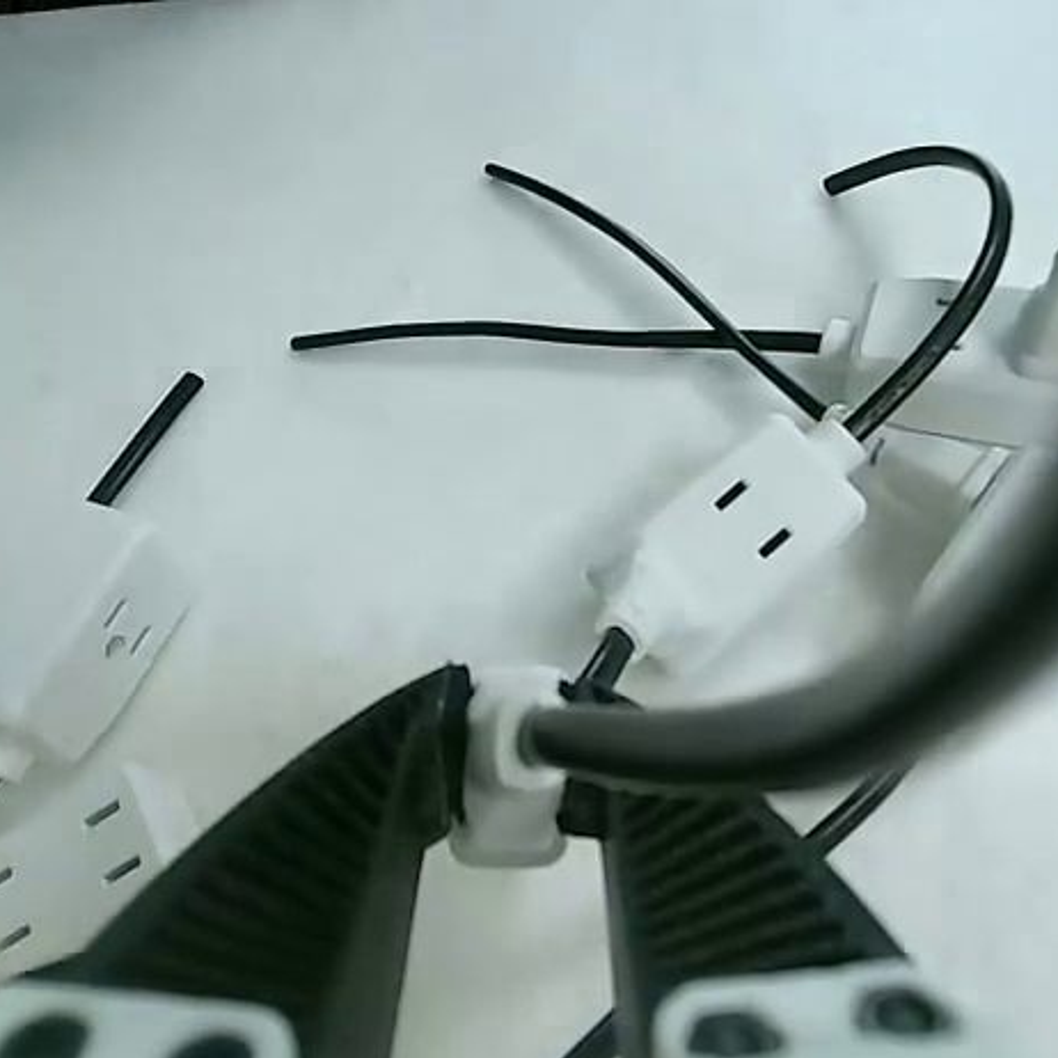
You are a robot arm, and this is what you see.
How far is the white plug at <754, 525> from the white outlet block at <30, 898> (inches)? 5.8 inches
